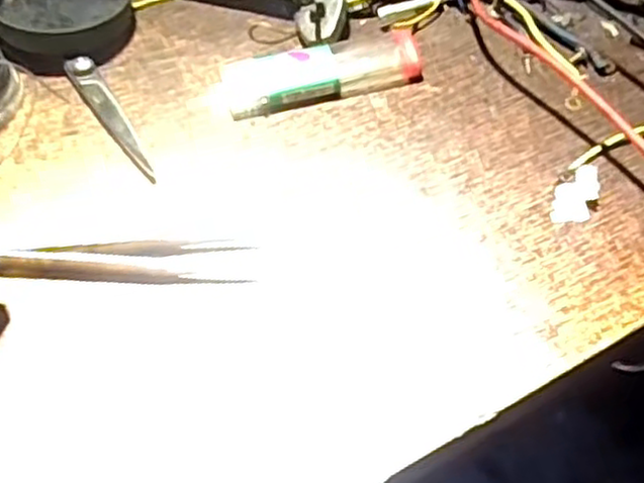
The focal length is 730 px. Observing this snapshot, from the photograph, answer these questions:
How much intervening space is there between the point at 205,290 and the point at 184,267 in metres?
0.012

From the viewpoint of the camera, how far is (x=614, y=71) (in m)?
0.308

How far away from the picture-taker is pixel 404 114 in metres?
0.297

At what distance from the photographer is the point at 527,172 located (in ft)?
0.912

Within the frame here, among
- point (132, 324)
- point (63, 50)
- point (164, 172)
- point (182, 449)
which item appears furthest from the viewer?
point (63, 50)

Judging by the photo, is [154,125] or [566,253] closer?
[566,253]

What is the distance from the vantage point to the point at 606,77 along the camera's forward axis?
30.8 cm

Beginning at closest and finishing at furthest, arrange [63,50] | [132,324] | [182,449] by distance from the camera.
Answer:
[182,449]
[132,324]
[63,50]

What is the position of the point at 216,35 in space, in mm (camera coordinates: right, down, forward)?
(-47, -93, 328)

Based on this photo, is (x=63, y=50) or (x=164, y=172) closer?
(x=164, y=172)

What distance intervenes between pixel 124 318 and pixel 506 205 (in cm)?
14.3

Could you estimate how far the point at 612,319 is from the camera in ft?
0.785

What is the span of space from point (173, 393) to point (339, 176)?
4.06 inches

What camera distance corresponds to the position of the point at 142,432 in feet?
0.751

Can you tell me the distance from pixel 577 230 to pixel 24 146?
0.215m

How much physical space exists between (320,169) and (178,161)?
0.056 m

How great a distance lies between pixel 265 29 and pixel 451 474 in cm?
73.0

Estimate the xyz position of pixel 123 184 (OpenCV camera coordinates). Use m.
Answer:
(-0.075, -0.022, 0.276)

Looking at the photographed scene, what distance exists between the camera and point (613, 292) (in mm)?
246

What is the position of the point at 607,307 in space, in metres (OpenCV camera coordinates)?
(0.096, 0.022, 0.243)

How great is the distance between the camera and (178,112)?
0.300 meters

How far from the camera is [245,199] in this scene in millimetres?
277
